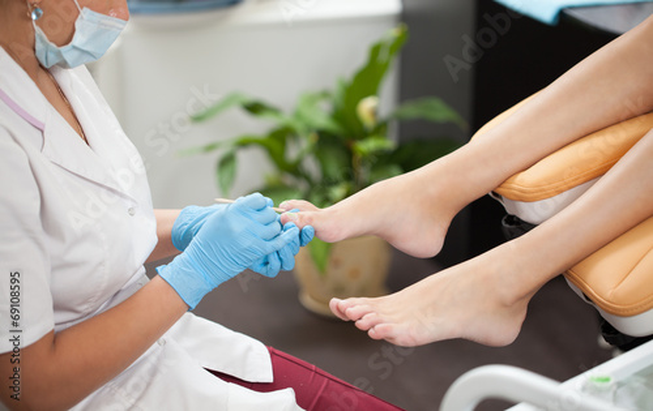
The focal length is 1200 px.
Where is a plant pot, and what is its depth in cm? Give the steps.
Location: (344, 273)
Edges: (299, 291), (389, 253)
Size in the image = √((389 - 299)² + (291 - 253)²) = 98 px
Physical size ≈ 18.7 cm
Depth = focal length · physical size / size in the image = 1200 · 18.7 / 98 = 229.0 cm
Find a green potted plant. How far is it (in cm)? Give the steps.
Location: (333, 153)
Edges: (302, 302), (406, 30)
Size in the image = √((406 - 302)² + (302 - 30)²) = 291 px
Physical size ≈ 55.2 cm
Depth = focal length · physical size / size in the image = 1200 · 55.2 / 291 = 227.6 cm
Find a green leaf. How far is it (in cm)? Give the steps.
Location: (367, 80)
Edges: (341, 125), (400, 25)
Size in the image = √((400 - 341)² + (125 - 25)²) = 116 px
Physical size ≈ 22.1 cm
Depth = focal length · physical size / size in the image = 1200 · 22.1 / 116 = 228.6 cm
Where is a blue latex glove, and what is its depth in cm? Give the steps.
Location: (226, 247)
Edges: (171, 286), (276, 213)
Size in the image = √((276 - 171)² + (286 - 213)²) = 128 px
Physical size ≈ 14.2 cm
Depth = focal length · physical size / size in the image = 1200 · 14.2 / 128 = 133.1 cm
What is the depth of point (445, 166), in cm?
151.3
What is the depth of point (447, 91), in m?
2.383
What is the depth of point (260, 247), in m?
1.358
